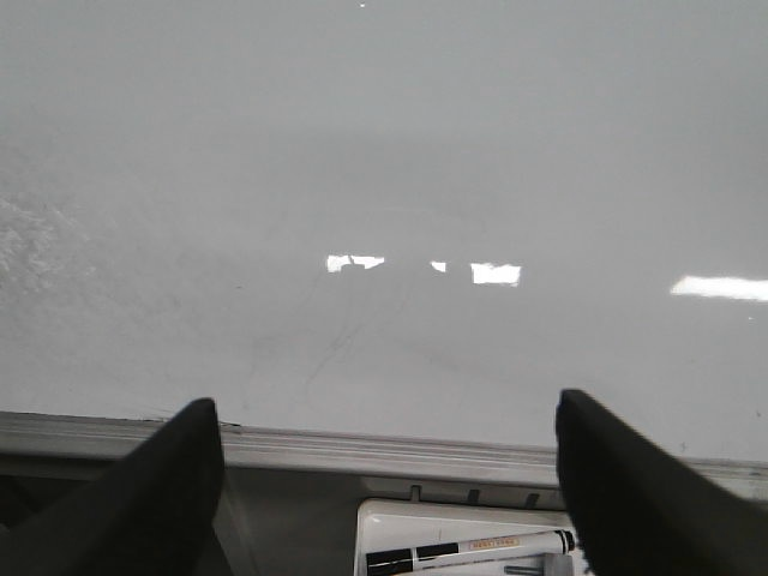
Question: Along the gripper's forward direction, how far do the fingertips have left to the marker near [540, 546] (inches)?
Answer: About 8.4in

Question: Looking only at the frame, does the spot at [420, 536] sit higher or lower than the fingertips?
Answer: Lower

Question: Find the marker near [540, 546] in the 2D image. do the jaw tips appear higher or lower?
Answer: Higher

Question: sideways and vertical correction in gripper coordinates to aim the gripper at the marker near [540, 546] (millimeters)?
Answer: Right 106mm; down 245mm

